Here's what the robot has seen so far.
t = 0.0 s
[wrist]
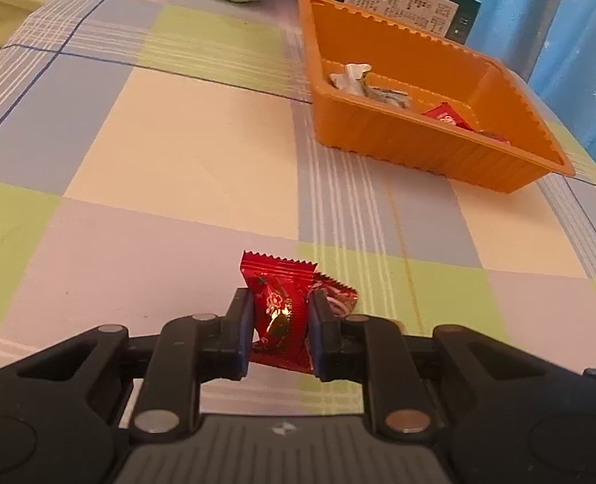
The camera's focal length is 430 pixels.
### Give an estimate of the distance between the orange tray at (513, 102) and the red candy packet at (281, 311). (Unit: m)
I'd say 0.421m.

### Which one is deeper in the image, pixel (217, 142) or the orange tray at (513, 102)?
Farther: the orange tray at (513, 102)

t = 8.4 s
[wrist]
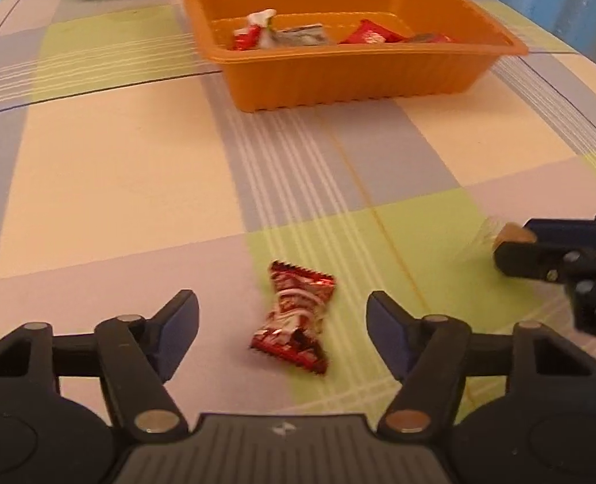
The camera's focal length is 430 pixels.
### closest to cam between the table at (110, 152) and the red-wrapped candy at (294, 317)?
The red-wrapped candy, I think.

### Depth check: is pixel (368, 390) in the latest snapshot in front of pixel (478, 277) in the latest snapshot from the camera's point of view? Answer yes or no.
Yes.

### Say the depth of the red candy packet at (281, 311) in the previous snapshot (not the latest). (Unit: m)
0.149m.

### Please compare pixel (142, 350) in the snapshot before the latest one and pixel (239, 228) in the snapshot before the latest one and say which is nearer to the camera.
Closer: pixel (142, 350) in the snapshot before the latest one

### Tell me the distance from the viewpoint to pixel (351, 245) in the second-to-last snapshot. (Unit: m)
0.280m.

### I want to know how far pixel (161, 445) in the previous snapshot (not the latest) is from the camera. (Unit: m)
Approximately 0.057m.

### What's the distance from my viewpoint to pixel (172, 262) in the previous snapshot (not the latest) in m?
Its depth is about 0.227m.

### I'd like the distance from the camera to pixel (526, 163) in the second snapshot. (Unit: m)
Pixel (526, 163) in the second snapshot sits about 0.301m away.

